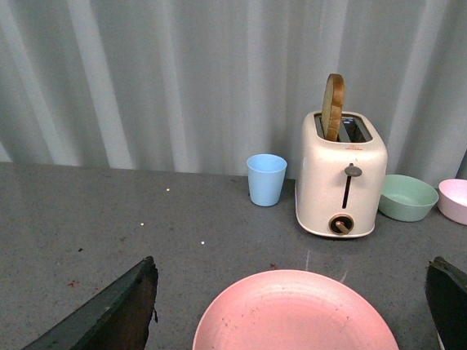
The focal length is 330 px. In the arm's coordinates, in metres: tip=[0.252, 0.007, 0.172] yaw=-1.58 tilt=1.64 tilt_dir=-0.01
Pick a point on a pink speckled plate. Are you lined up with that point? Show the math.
Pink speckled plate: at (298, 334)
Going straight down, the gripper lands: below the image
Error right in the image: about 0.045 m
Error up in the image: about 0.207 m
Image right, in the arm's axes = (cos(yaw), sin(yaw)) = (cos(-1.58), sin(-1.58)) = (-0.009, -1.000)
Image up, in the arm's axes = (-sin(yaw), cos(yaw)) = (1.000, -0.009)
Move = error right * image right + error up * image up = 0.045 * (-0.009, -1.000) + 0.207 * (1.000, -0.009) = (0.207, -0.047) m
Goal = tip + move = (0.252, 0.007) + (0.207, -0.047) = (0.459, -0.040) m
Length of the move = sqrt(0.207^2 + (-0.047)^2) = 0.212 m
Lined up (within 0.02 m)? 0.212 >= 0.02, so no
